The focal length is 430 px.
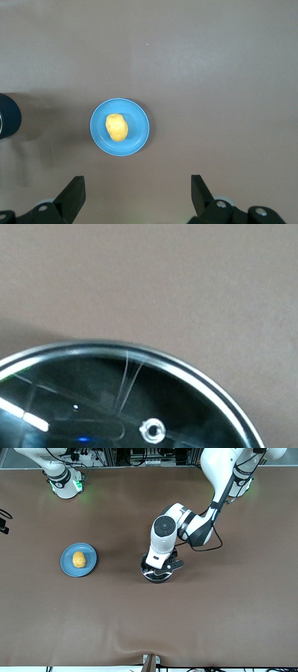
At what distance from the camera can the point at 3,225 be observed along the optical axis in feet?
0.855

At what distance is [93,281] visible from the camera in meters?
0.268

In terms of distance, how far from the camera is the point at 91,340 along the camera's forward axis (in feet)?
0.614

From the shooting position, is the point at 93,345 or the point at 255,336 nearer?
the point at 93,345

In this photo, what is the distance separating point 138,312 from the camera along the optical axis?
10.69 inches

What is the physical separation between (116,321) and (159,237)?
5.7cm

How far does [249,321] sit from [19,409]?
16.0 cm

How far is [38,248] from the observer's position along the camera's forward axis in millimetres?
263

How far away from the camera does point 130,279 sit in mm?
271

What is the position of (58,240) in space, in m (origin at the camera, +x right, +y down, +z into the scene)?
(-0.056, -0.057, 0.265)

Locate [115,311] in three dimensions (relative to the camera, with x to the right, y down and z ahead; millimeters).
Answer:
(-22, -15, 270)

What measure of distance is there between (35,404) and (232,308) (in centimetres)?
14.7

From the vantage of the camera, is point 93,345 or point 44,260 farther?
point 44,260

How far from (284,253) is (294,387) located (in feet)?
0.275

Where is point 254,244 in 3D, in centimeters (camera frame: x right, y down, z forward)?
(6.3, -5.5, 28.0)

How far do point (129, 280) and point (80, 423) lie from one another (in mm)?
112

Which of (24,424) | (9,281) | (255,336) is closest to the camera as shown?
(24,424)

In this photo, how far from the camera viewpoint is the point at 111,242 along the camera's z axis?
269mm

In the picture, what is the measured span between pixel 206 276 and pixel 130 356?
4.25 inches

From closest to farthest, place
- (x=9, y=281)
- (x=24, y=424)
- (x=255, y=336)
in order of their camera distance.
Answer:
(x=24, y=424)
(x=9, y=281)
(x=255, y=336)

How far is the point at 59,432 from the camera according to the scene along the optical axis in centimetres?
18.7

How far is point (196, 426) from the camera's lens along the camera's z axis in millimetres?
190

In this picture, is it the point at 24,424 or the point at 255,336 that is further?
the point at 255,336
